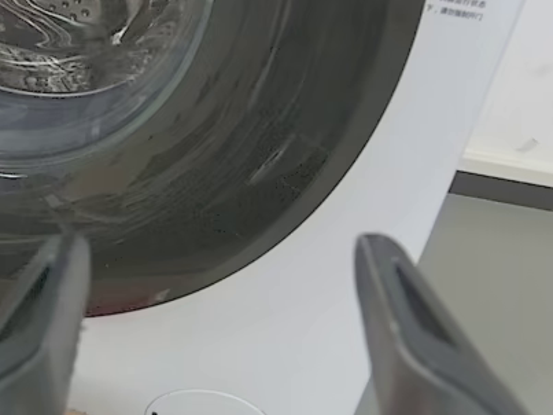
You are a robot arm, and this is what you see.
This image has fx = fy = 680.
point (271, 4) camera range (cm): 33
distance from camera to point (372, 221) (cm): 44
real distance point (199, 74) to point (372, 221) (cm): 15
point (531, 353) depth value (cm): 85
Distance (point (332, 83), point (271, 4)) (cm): 5
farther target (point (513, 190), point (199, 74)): point (513, 190)
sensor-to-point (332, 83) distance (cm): 33
